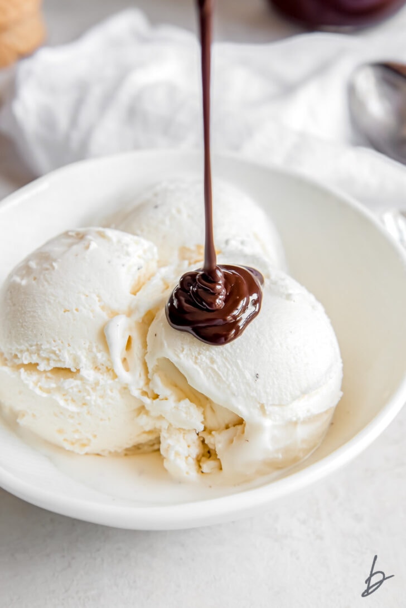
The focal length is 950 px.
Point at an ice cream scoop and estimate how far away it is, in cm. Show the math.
Pixel: (247, 388)
Edges: (161, 452), (331, 326)
Apparent size = √((331 − 161)² + (452 − 326)²) = 212 px
Actual size ≈ 6.1 cm
Depth = focal length × actual size ÷ apparent size = 950 × 6.1 ÷ 212 = 27.3 cm
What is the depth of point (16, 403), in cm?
28.6
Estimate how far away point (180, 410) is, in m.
0.276
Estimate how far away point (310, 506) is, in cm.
29.4
